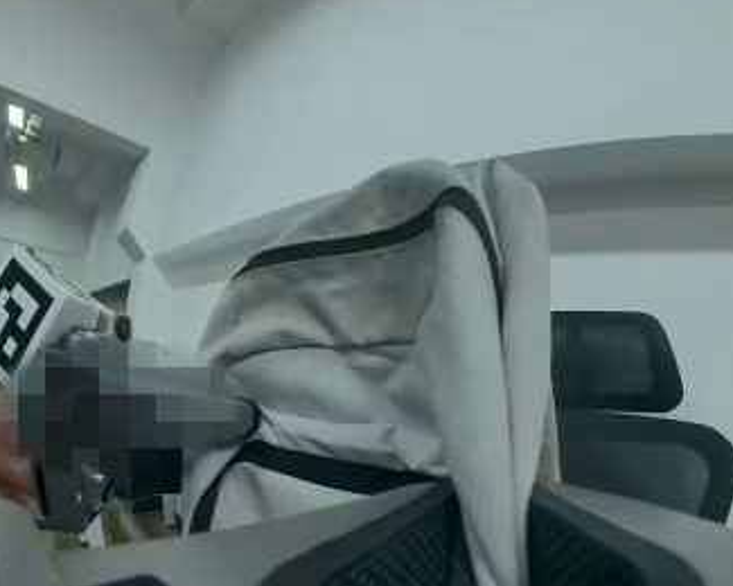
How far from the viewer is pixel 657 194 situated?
17.87 inches

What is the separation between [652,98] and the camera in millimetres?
373

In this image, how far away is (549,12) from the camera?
0.55 metres

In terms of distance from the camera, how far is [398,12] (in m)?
0.89

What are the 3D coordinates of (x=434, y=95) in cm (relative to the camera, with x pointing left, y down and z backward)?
(-12.6, -44.5, -70.5)

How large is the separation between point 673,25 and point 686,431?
722 mm

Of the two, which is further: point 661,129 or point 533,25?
point 533,25

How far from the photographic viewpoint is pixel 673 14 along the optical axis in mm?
358

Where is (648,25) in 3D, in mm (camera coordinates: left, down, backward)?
(-470, -526, -391)

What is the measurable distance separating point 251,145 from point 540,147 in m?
1.09

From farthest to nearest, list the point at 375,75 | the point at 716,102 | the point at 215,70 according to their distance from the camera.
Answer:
the point at 215,70
the point at 375,75
the point at 716,102

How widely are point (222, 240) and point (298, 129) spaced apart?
552 mm

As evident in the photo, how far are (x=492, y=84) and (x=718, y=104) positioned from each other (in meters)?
0.43

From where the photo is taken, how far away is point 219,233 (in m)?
1.32

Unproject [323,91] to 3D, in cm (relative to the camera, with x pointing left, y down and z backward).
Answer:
(16.5, -61.9, -102.8)

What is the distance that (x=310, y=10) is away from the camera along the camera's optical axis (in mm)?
1308

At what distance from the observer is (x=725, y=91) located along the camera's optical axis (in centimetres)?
28.6

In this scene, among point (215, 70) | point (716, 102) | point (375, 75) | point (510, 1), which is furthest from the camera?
point (215, 70)

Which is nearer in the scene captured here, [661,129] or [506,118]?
[661,129]

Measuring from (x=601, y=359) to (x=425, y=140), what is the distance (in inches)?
21.83

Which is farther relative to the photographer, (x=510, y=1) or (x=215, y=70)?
(x=215, y=70)

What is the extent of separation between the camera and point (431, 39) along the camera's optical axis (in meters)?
0.76

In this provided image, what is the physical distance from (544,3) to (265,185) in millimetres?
932
